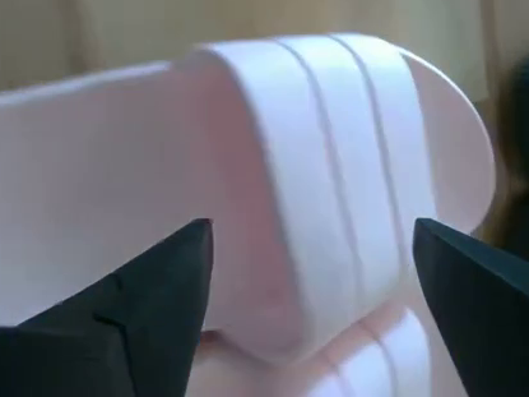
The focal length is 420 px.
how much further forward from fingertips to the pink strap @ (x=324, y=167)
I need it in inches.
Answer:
1.0 in.
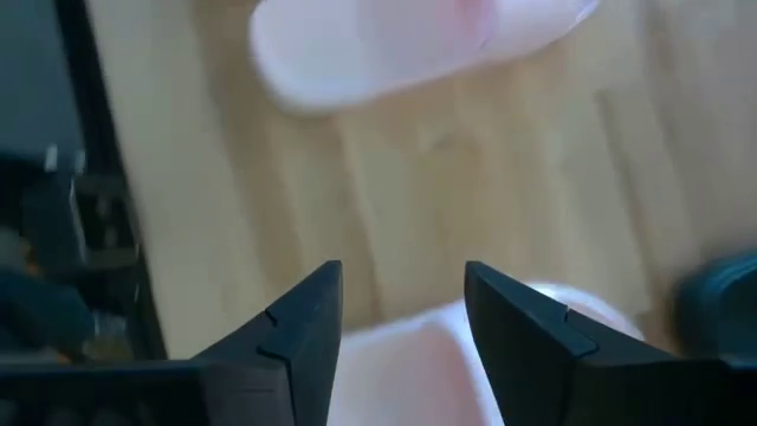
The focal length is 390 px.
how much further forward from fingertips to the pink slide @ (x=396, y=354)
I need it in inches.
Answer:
4.1 in.
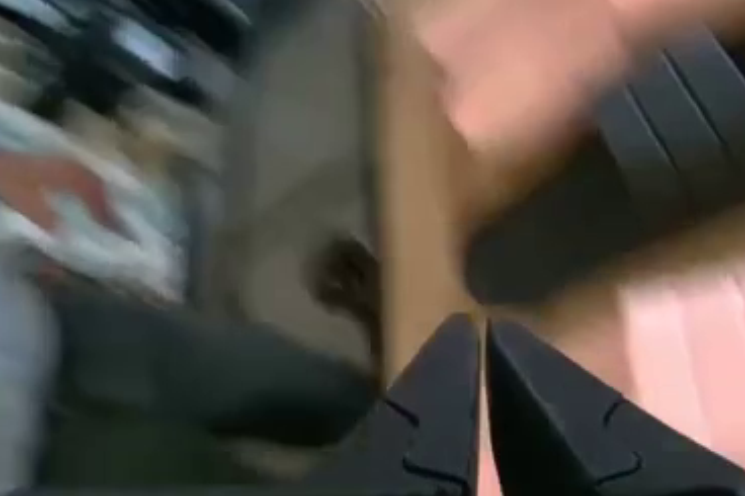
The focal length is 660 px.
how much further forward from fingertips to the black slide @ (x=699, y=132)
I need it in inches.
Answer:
9.7 in.
